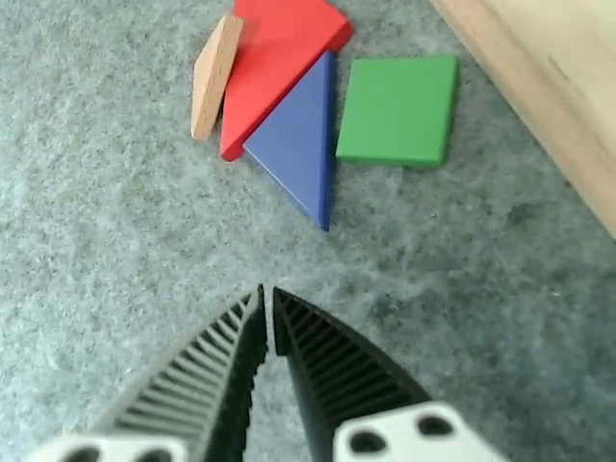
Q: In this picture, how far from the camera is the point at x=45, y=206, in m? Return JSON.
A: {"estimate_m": 0.205}
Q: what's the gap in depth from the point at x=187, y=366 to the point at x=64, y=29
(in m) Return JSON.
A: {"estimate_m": 0.130}
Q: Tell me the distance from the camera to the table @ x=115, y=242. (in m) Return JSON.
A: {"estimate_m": 0.186}
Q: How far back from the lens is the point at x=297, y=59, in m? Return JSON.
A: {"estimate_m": 0.159}
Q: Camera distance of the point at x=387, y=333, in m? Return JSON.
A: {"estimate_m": 0.139}
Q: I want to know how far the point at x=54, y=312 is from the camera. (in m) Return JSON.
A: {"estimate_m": 0.191}
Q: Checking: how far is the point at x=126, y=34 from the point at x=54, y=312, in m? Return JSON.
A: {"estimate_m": 0.132}
